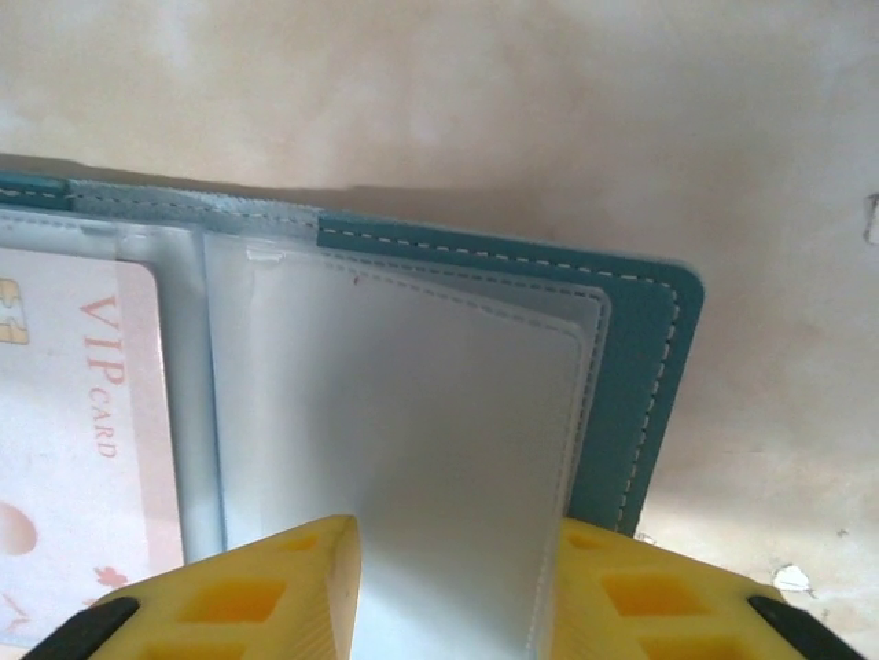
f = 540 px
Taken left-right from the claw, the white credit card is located 6.6 centimeters left.
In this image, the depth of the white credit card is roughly 10.0 centimeters.
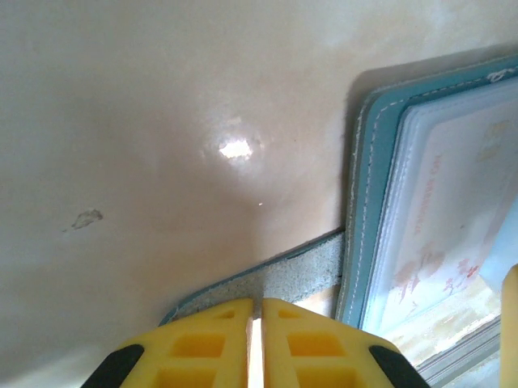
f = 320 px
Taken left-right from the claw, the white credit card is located 5.7 centimeters right.
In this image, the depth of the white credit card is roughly 9.3 centimeters.
